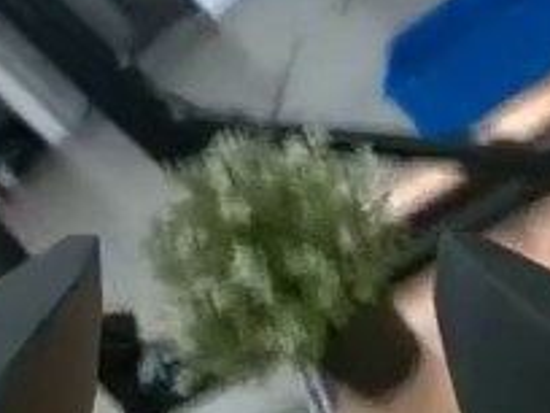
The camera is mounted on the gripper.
What's the camera-distance offset of the spot at pixel (x=322, y=17) beyond the spot at pixel (x=492, y=71)?
2.81 m
What's the camera-distance offset of the spot at pixel (x=6, y=122) beyond the spot at pixel (x=179, y=219)?
4.57 m
What's the camera-distance offset of the spot at pixel (x=419, y=209) beyond the spot at pixel (x=359, y=157)?
0.16 m
Give the depth of the spot at pixel (x=346, y=6) relative to the camera.
5.04 m
Taking depth into account, what's the distance between the spot at pixel (x=419, y=209) and the spot at pixel (x=359, y=157)?
0.18 m
how far apart the spot at pixel (x=492, y=71) and the spot at pixel (x=322, y=17)
2.92 m
